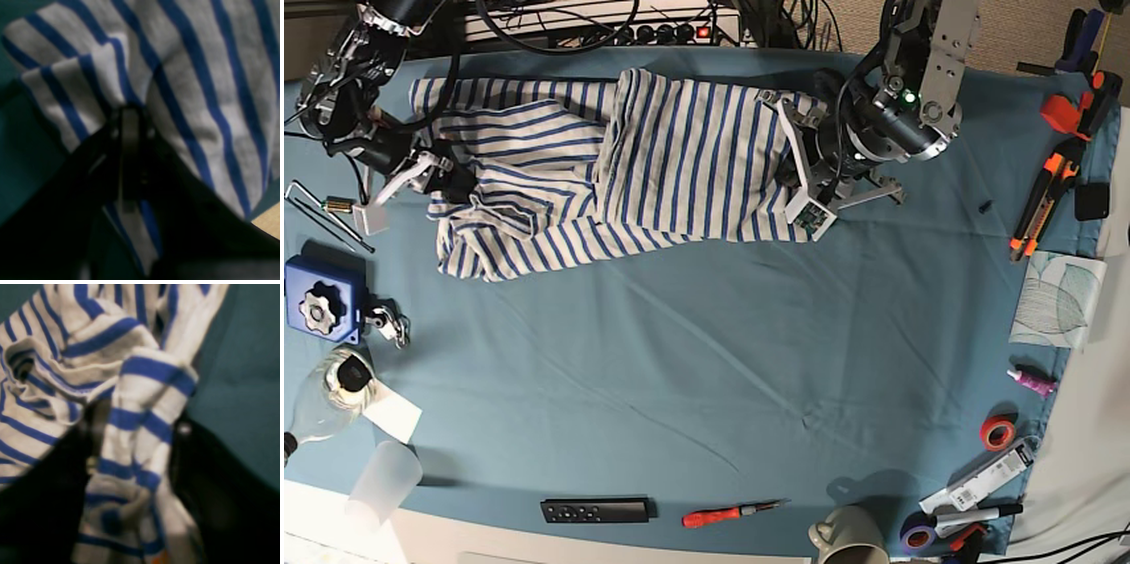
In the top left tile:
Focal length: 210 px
I'd like the distance from the camera to the spot at pixel (264, 38). Measure in mm. Reply in plain English. It's 131 millimetres away.
Roughly how far is the T-shirt located at (226, 78) from the spot at pixel (251, 64) in the actual scene? Measure in mm. Reply in plain English. Approximately 19 millimetres.
The spot at pixel (264, 38) to the spot at pixel (230, 145), how far? Measure in mm. Reply in plain English. Estimated: 67 millimetres.
Distance of the T-shirt located at (226, 78) from the lens? Measure in mm. Reply in plain English. I'd estimate 129 millimetres.
Distance of the spot at pixel (92, 83) from the lens? Measure in mm. Reply in plain English. I'd estimate 112 millimetres.
